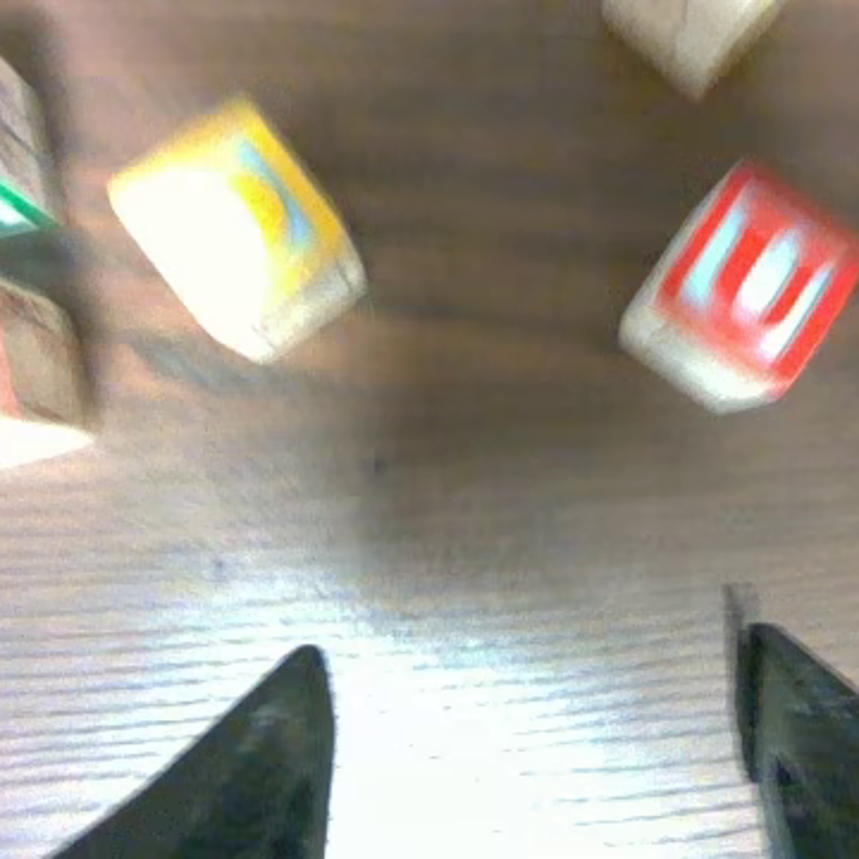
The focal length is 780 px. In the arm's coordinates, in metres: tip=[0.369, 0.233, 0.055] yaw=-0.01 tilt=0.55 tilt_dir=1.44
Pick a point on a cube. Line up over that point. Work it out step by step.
Cube: pixel (736, 306)
Where the gripper would land: (497, 633)
Gap right in the picture ≈ 0.039 m
Gap up in the picture ≈ 0.060 m
Picture right, in the arm's axes = (cos(yaw), sin(yaw)) = (cos(-0.01), sin(-0.01)) = (1.000, -0.010)
Picture up, in the arm's axes = (-sin(yaw), cos(yaw)) = (0.010, 1.000)
Move = gap right × picture right + gap up × picture up = 0.039 × (1.000, -0.010) + 0.060 × (0.010, 1.000) = (0.040, 0.060) m
Goal = tip + move = (0.369, 0.233) + (0.040, 0.060) = (0.409, 0.293) m
Length of the move = √(0.040² + 0.060²) = 0.072 m
Already lined up (within 0.02 m)? 0.072 ≥ 0.02, so no
